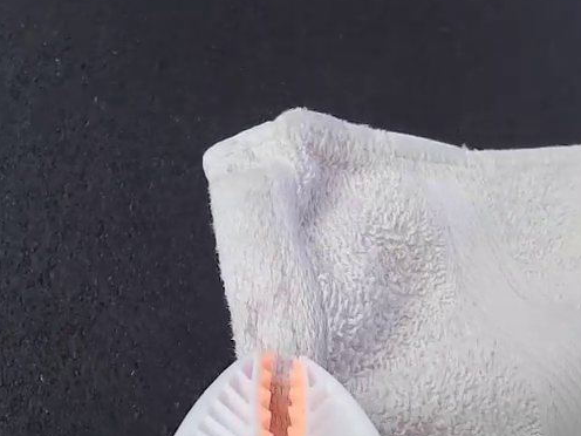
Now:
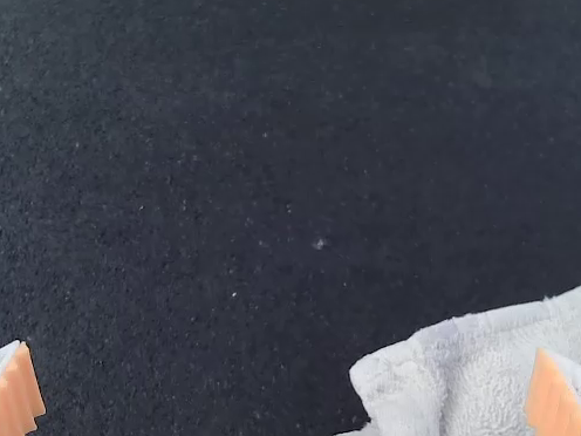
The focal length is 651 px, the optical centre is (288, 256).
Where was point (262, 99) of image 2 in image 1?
hidden
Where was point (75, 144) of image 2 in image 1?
[39, 378]
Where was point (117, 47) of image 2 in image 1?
[77, 216]
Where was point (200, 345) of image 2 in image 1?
out of view
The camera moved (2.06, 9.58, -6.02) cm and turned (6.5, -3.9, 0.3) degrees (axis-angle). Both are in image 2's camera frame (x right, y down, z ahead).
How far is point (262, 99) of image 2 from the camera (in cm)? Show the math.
Same point in image 1: hidden, so can't triangulate
Depth: about 24.8 cm
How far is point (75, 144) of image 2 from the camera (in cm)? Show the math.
Same point in image 1: (39, 378)
Lens distortion: too large to triangulate
Depth: about 22.8 cm
